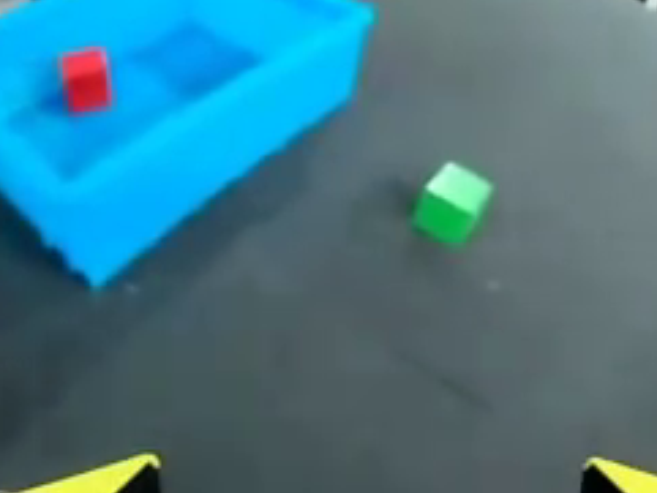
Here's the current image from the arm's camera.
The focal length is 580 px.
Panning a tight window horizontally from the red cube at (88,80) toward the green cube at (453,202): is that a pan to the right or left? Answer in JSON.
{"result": "right"}
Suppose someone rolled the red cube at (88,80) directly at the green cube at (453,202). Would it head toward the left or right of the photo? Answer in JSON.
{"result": "right"}
